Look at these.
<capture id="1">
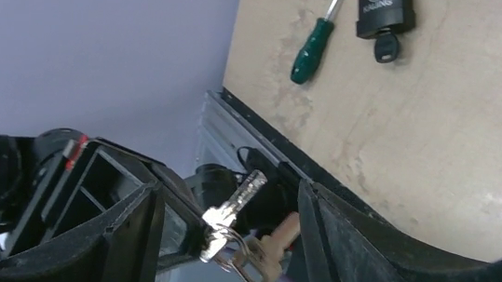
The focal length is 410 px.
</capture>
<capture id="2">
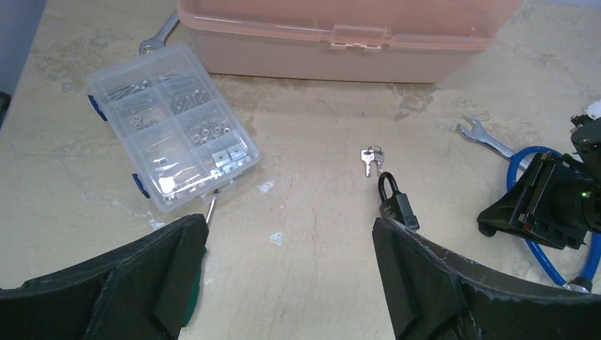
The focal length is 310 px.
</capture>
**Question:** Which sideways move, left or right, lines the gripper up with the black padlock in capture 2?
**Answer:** right

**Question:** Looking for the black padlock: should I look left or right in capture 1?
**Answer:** right

